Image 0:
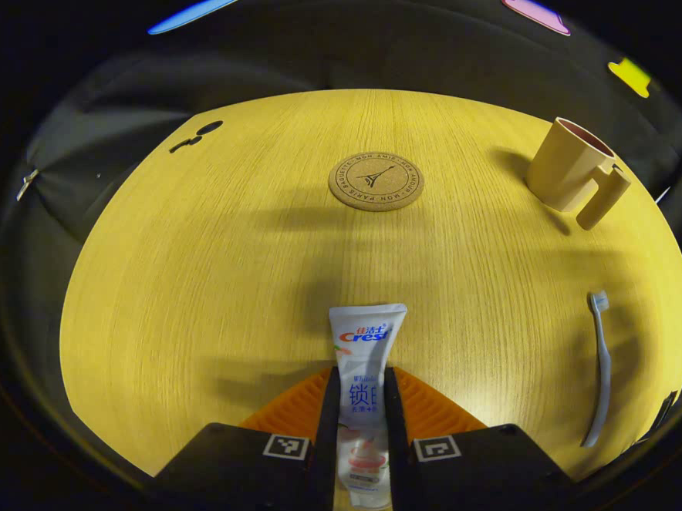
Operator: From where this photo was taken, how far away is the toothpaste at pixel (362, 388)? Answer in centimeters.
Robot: 11.1
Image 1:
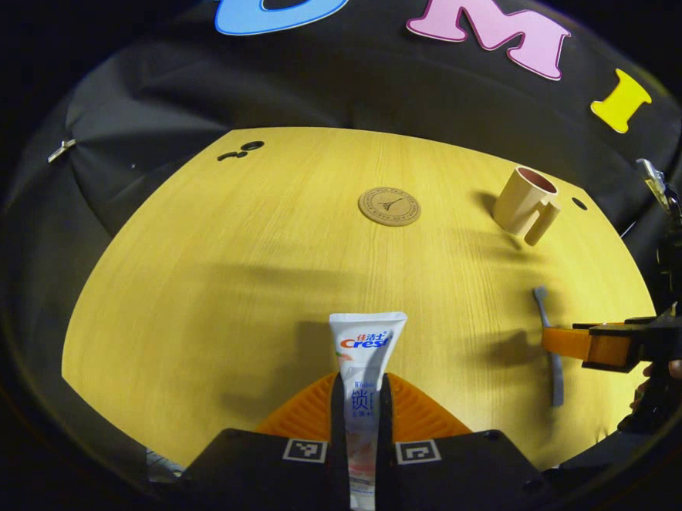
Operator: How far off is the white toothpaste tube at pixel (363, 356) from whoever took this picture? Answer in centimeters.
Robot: 12.7
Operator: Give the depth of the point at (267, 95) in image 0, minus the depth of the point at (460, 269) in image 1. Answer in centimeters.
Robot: 13.1
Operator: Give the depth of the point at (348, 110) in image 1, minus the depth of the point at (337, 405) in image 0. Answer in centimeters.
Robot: 38.3
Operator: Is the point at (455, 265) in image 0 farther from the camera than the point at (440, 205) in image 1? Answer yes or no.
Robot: no
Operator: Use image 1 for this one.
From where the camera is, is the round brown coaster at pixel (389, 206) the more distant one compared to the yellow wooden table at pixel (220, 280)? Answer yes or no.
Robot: yes
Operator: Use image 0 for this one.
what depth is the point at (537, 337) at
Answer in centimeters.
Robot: 12.6
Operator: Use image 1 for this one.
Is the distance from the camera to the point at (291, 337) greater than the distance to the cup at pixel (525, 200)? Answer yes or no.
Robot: no
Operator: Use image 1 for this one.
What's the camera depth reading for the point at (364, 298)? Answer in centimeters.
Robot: 23.4
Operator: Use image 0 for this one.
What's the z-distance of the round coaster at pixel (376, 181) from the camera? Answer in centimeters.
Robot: 21.7
